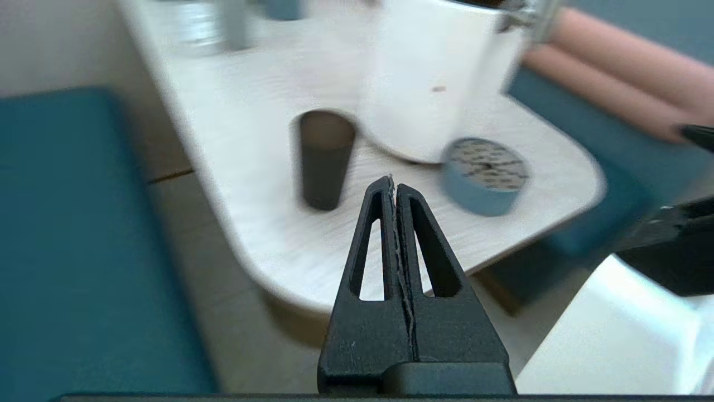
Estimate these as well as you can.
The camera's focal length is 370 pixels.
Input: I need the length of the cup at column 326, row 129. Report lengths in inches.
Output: 4.8
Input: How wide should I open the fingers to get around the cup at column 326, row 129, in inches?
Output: 2.2
